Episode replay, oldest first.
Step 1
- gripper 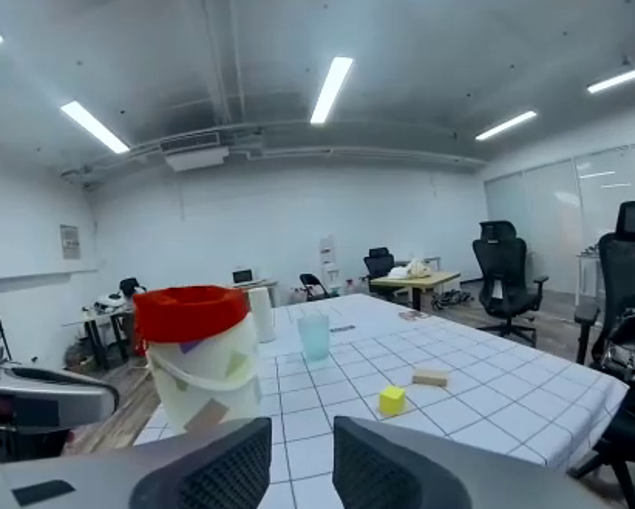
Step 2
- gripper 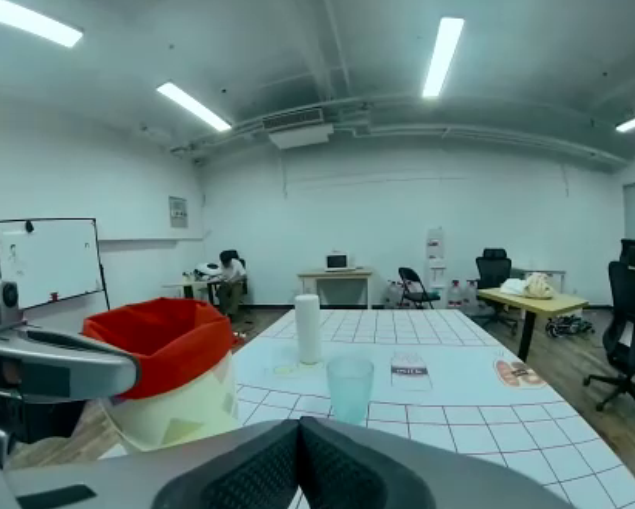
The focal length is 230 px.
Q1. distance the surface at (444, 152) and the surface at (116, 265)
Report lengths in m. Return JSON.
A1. {"value_m": 5.10}

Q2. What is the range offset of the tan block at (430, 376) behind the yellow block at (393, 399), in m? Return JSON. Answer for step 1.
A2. {"value_m": 0.06}

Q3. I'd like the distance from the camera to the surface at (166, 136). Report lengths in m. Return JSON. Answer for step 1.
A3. {"value_m": 2.90}

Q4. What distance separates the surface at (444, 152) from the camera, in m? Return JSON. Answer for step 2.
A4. {"value_m": 3.50}

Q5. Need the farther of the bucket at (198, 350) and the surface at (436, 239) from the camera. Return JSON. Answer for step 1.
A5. {"value": "surface at (436, 239)"}

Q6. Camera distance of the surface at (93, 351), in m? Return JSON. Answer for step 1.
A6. {"value_m": 2.27}

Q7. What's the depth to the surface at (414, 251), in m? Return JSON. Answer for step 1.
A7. {"value_m": 4.50}

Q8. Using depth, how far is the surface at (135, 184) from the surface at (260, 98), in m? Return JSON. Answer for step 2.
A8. {"value_m": 2.30}

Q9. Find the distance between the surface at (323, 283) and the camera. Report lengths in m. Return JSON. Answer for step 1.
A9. {"value_m": 4.05}

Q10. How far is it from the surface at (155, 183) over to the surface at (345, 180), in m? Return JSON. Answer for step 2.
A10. {"value_m": 3.10}

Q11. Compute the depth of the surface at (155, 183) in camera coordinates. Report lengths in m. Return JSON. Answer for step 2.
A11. {"value_m": 3.36}

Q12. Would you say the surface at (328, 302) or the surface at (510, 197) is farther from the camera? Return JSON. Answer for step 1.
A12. {"value": "surface at (510, 197)"}

